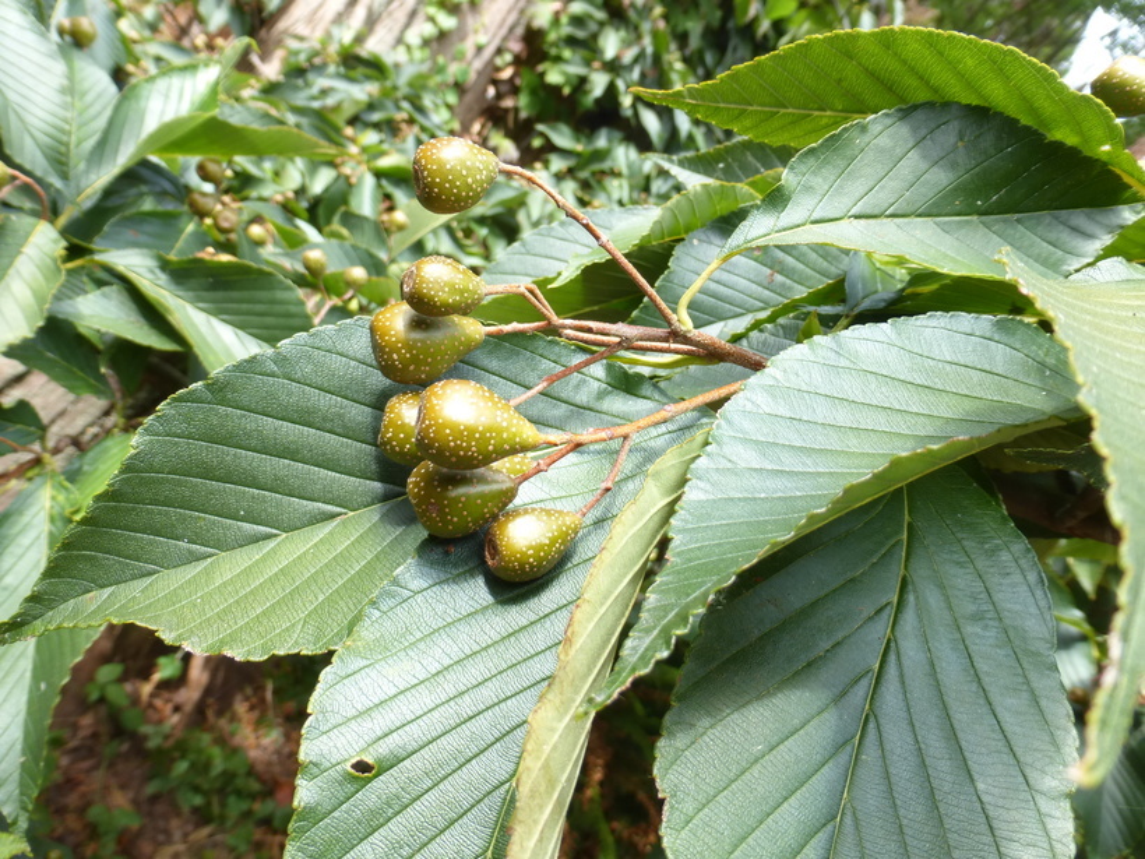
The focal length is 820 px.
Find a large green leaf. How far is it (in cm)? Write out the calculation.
Position in the image: (844, 444)
Edge pixels: (601, 696), (1032, 327)
Apparent span = √((1032 - 601)² + (696 - 327)²) = 567 px
Real span ≈ 5.8 cm
Depth = focal length · real span / apparent span = 820 · 5.8 / 567 = 8.4 cm
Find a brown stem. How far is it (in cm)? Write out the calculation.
Position in the image: (643, 284)
Edge pixels: (503, 164), (763, 368)
Apparent span = √((763 - 503)² + (368 - 164)²) = 330 px
Real span ≈ 4.0 cm
Depth = focal length · real span / apparent span = 820 · 4.0 / 330 = 9.9 cm
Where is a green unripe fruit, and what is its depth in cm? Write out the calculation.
Position in the image: (469, 426)
Edge pixels: (418, 415), (539, 440)
Apparent span = √((539 - 418)² + (440 - 415)²) = 124 px
Real span ≈ 1.3 cm
Depth = focal length · real span / apparent span = 820 · 1.3 / 124 = 8.6 cm
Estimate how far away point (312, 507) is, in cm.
9.8
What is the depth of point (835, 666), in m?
0.091
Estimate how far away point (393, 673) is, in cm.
8.7
